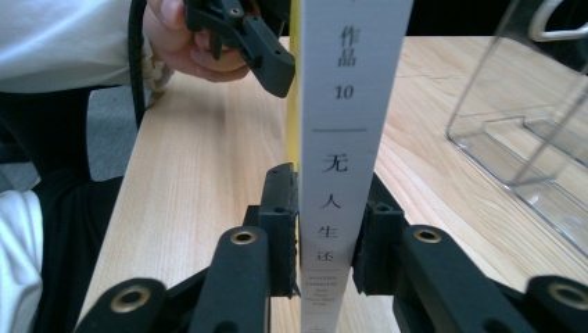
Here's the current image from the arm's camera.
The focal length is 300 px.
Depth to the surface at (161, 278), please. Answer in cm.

Its depth is about 17.5cm.

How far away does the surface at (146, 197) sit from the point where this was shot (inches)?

8.7in from the camera.

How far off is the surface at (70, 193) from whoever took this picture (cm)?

Somewhere near 28.4cm.

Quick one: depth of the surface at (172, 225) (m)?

Depth: 0.203m.

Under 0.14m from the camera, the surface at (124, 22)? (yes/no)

No.

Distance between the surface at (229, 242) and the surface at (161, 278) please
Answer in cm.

Approximately 13.2cm.

